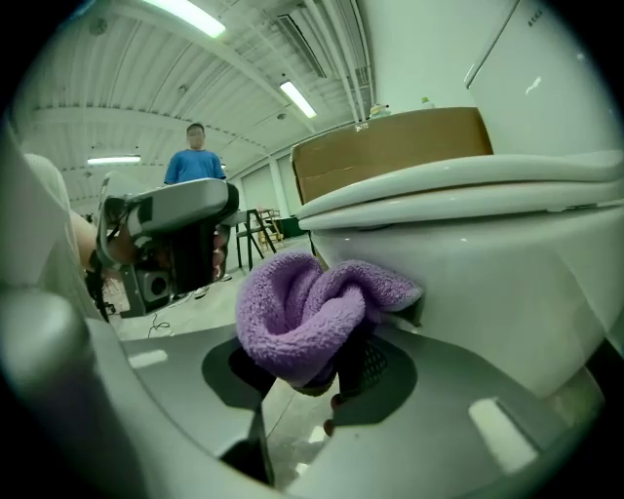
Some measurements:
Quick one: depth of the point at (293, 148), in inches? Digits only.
17

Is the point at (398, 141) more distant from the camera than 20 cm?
yes

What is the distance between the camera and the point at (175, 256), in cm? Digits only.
10

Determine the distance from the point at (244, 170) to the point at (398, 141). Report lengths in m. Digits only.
5.56

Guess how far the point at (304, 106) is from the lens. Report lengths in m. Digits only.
2.28

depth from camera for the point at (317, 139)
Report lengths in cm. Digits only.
40

